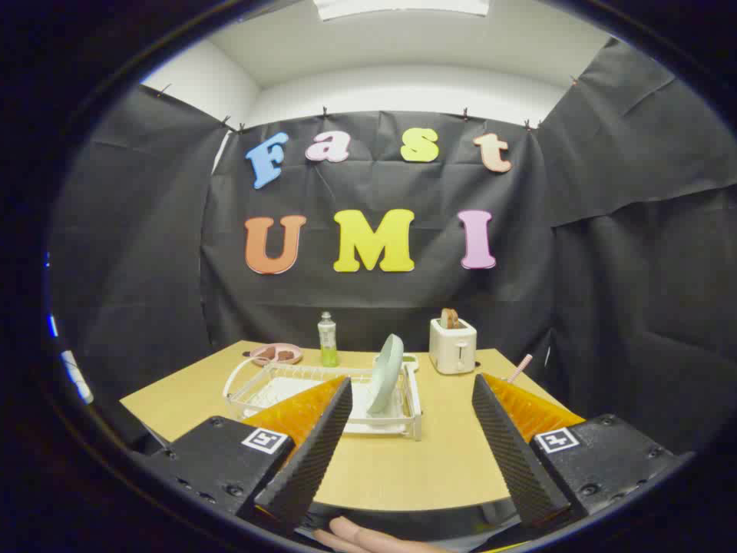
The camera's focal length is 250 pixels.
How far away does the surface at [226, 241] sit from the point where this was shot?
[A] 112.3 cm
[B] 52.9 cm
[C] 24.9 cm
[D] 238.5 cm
A

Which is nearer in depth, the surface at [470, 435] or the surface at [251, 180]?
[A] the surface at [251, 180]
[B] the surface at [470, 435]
B

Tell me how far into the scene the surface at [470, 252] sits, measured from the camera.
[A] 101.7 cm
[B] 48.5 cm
A

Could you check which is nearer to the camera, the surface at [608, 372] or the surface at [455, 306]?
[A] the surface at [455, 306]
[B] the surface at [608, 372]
B

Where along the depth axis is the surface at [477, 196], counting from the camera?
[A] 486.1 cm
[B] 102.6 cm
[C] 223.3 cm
B

